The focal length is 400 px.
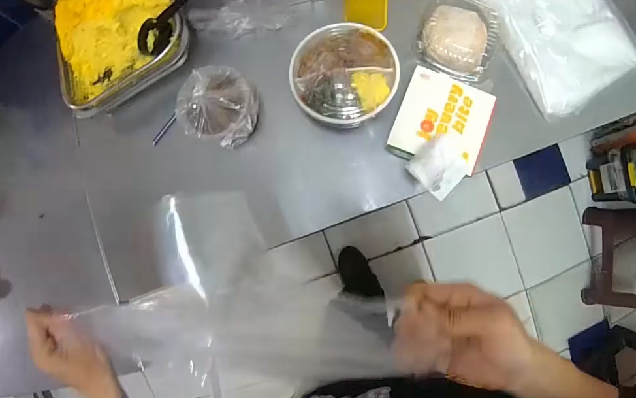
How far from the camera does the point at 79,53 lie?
19.64 inches

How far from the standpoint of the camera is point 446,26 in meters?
0.457

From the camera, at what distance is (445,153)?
1.465ft

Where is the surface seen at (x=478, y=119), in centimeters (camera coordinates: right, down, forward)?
(18.9, -9.5, 44.6)

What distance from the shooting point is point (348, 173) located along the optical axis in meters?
0.531

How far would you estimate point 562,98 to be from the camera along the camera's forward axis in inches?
18.29

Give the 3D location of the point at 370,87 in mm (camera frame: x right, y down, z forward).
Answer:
(58, -129, 448)

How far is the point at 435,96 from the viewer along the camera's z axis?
45.5cm

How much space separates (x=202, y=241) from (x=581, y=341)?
4.926ft

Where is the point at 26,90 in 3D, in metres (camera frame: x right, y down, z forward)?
(-0.542, -0.196, 0.576)

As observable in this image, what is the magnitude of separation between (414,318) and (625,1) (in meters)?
0.654

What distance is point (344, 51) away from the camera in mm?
470

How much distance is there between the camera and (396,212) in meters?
1.319

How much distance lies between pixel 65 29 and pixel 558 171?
147.0 centimetres

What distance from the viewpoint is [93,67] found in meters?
0.532
